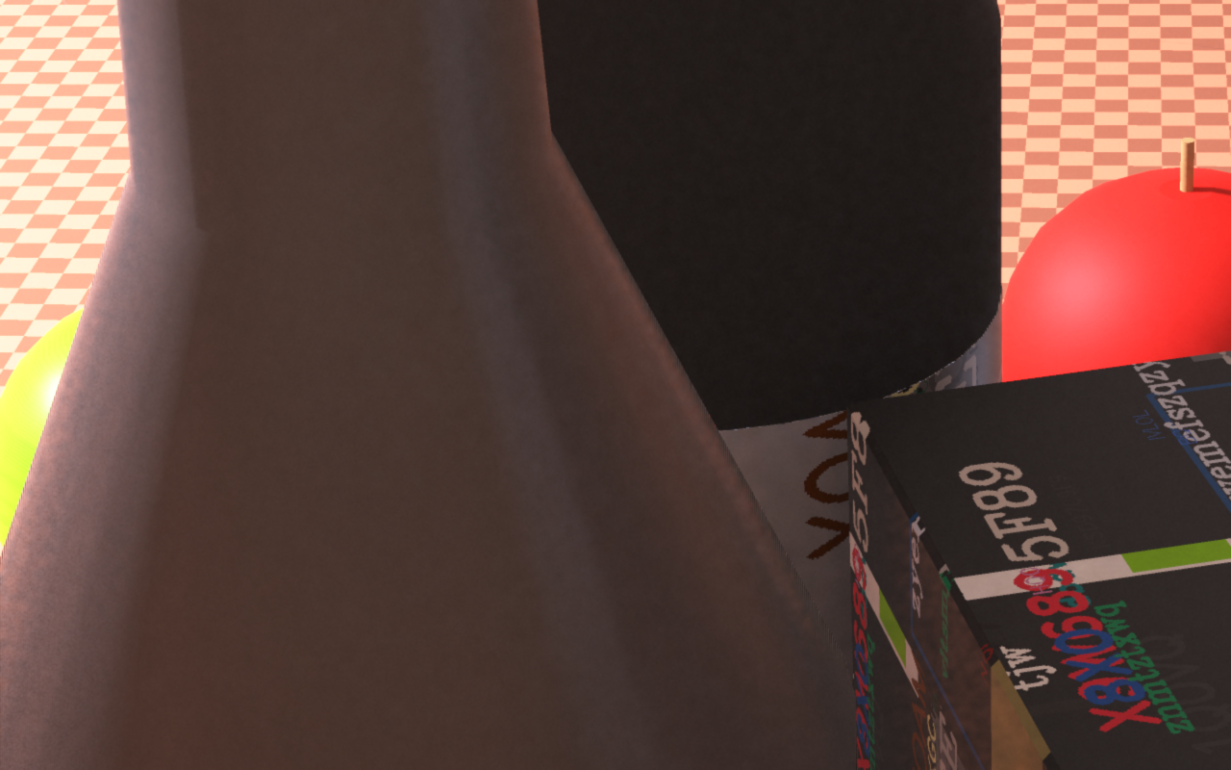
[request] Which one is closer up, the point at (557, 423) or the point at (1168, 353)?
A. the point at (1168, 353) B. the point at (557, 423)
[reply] B
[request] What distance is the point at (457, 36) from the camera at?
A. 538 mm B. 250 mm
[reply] B
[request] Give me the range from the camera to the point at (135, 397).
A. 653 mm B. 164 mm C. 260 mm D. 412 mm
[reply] C
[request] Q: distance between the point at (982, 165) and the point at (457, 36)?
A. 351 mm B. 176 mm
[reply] B
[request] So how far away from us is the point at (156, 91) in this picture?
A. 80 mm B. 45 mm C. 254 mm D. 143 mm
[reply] C
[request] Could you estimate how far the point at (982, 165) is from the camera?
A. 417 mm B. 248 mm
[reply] A
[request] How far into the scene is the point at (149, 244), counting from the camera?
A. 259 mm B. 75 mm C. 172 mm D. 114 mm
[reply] A
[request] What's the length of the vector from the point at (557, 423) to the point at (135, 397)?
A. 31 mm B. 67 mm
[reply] A
